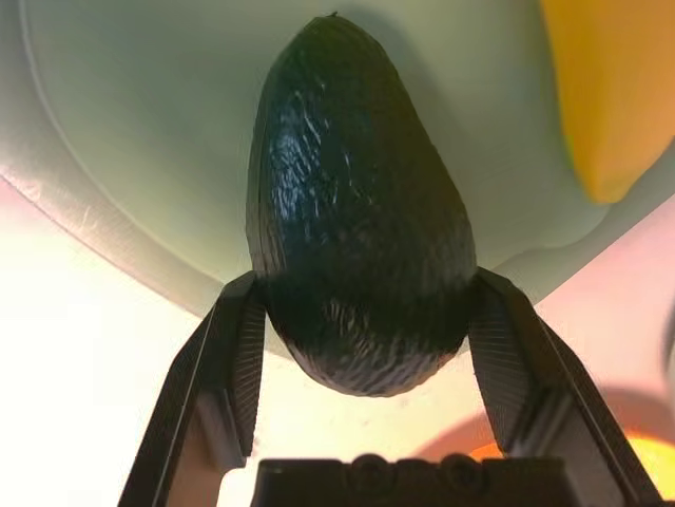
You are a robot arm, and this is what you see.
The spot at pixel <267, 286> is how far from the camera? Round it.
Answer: 4 inches
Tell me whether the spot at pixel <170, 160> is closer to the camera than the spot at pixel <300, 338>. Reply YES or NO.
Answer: NO
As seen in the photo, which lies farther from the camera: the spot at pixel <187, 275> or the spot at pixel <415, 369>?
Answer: the spot at pixel <187, 275>
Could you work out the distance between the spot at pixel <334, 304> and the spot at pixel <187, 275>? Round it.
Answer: 3 inches
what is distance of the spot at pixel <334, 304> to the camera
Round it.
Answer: 4 inches
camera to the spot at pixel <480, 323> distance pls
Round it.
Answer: 4 inches
